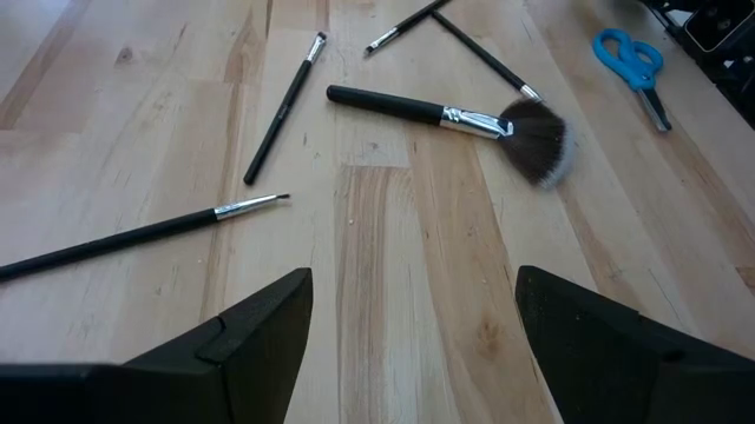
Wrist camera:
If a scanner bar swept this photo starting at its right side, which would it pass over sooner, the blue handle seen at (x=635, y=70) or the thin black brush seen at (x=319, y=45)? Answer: The blue handle.
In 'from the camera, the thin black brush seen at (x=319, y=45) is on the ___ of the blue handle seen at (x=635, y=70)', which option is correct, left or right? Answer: Left.
